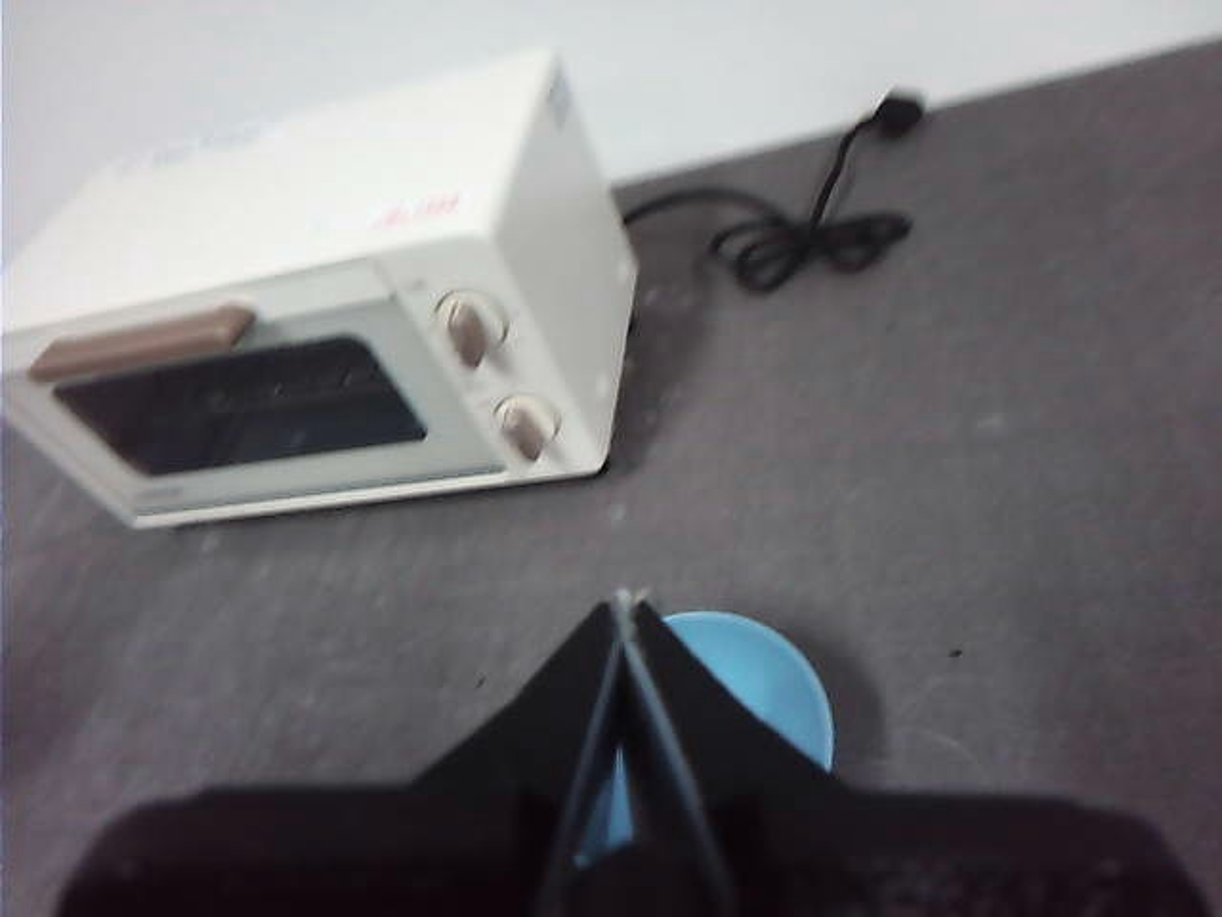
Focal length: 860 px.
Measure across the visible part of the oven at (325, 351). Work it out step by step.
True span ≈ 25.2 cm
Edges: (265, 131), (367, 501)
Span in the image = √((367 - 265)² + (501 - 131)²) = 384 px
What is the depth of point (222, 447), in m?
0.550
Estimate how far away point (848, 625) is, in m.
0.436
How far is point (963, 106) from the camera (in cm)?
72.7
